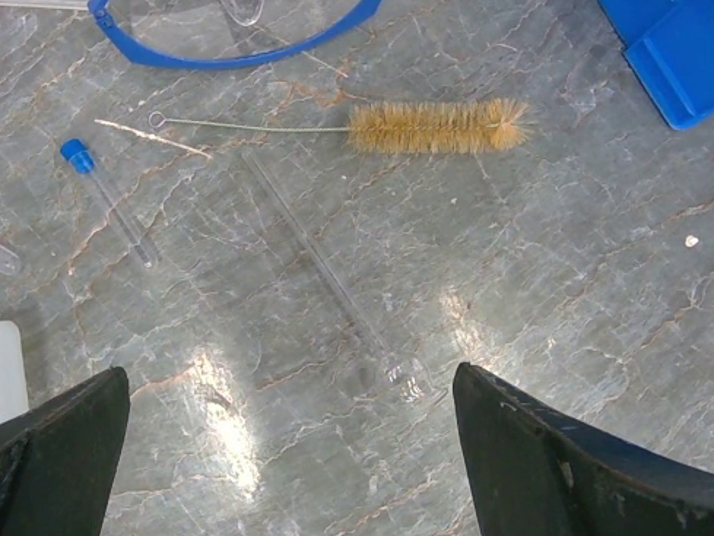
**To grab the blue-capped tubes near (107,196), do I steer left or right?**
Left

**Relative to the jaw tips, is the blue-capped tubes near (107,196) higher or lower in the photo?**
Higher

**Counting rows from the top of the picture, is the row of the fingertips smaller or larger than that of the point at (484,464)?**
Smaller

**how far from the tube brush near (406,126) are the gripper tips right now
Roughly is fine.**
20 cm

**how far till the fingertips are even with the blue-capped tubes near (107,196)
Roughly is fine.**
17 cm

